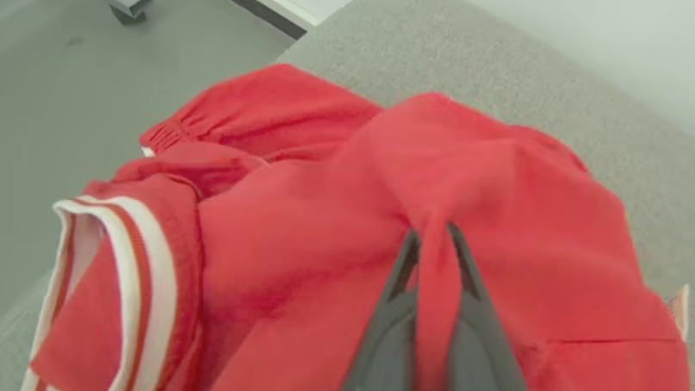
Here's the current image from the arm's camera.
(1) distance from camera to the surface at (30, 58)?
Solution: 70.7 centimeters
(2) I want to know how far the surface at (82, 119) is from the surface at (642, 232).
Solution: 71.5 centimeters
(3) distance the surface at (33, 201) and the surface at (213, 57)
Solution: 32.0 centimeters
(4) what is distance between the surface at (30, 58) and the surface at (7, 194)
Solution: 23.2 centimeters
(5) I want to know how far the surface at (7, 194) is from the camera.
Solution: 59.6 centimeters
(6) What distance is the surface at (639, 124) from the camera at?
Solution: 31.5 centimeters
